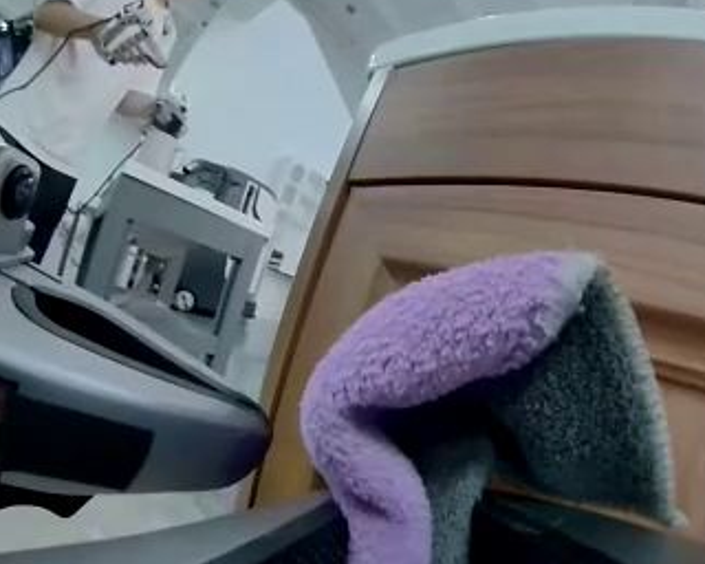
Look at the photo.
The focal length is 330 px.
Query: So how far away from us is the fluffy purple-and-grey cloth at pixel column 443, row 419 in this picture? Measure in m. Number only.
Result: 0.088
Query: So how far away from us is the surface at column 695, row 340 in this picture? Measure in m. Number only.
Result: 0.057
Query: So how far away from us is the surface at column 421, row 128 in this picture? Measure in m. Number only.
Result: 0.141
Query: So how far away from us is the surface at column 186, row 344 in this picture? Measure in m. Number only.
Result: 0.852
